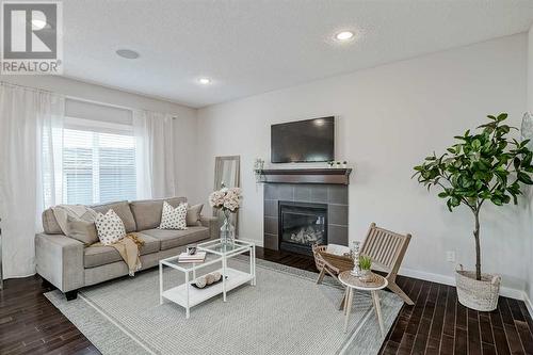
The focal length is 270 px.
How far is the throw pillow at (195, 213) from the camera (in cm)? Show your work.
Edge pixels: (196, 204), (192, 226)
Physical span: about 35.3 cm
Apparent span = sqrt((196 - 192)^2 + (226 - 204)^2) = 22 px
Depth = focal length * physical span / apparent span = 270 * 35.3 / 22 = 433.2 cm
